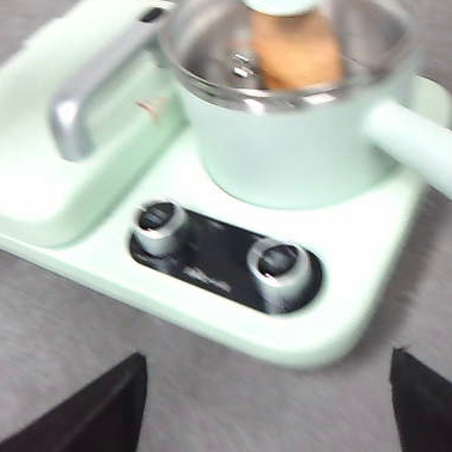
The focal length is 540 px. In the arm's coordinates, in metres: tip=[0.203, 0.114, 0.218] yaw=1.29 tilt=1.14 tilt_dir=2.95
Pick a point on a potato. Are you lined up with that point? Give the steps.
Potato: at (294, 53)
Where the gripper would land if lowered straight down: below the image
Gap right in the image ~ 0.006 m
Gap up in the image ~ 0.240 m
Image right, in the arm's axes = (cos(yaw), sin(yaw)) = (cos(1.29), sin(1.29)) = (0.277, 0.961)
Image up, in the arm's axes = (-sin(yaw), cos(yaw)) = (-0.961, 0.277)
Move = gap right * image right + gap up * image up = 0.006 * (0.277, 0.961) + 0.240 * (-0.961, 0.277) = (-0.229, 0.072) m
Goal = tip + move = (0.203, 0.114) + (-0.229, 0.072) = (-0.026, 0.186) m
Distance to move = sqrt((-0.229)**2 + 0.072**2) = 0.240 m
Lined up (within 0.02 m)? 0.240 >= 0.02, so no
